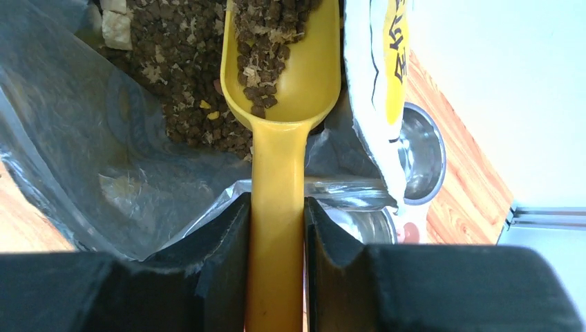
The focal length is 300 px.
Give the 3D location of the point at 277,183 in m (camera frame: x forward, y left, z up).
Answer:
(0.120, 0.005, -0.008)

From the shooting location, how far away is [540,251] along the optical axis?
0.54m

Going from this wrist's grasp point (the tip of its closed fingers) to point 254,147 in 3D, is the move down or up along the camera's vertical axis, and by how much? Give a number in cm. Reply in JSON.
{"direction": "up", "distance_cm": 2.5}

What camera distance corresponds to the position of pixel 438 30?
18.07 inches

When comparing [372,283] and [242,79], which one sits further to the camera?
[242,79]

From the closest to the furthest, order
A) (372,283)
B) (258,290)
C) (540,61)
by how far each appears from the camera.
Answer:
(372,283), (258,290), (540,61)

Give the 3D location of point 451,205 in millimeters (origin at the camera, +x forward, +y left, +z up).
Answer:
(484, -266, -68)

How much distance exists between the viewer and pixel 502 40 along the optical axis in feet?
1.37

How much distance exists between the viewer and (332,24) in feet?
0.49

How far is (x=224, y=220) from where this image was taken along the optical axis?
106 mm

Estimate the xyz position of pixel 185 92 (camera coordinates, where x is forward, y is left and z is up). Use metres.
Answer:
(0.208, 0.074, 0.051)

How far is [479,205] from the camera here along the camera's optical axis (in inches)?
20.47

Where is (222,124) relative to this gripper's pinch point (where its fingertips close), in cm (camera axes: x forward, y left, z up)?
(7.7, 4.5, 4.9)

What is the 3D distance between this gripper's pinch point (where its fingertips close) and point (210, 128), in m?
0.10

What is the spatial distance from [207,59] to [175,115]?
0.151 ft

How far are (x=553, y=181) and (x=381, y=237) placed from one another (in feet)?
1.32

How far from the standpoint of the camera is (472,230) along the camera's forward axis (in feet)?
1.65

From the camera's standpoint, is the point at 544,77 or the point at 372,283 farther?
the point at 544,77

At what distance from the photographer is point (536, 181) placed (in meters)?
0.54

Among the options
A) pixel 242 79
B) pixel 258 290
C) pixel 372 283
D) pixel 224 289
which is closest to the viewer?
pixel 372 283

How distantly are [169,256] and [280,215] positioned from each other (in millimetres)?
50

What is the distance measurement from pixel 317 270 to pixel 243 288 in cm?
5.4

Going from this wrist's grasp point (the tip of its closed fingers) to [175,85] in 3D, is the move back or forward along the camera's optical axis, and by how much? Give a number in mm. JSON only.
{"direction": "forward", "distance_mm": 54}

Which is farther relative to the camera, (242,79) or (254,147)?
(242,79)

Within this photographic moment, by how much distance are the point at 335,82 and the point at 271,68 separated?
0.109 feet

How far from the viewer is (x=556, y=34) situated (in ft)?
1.24
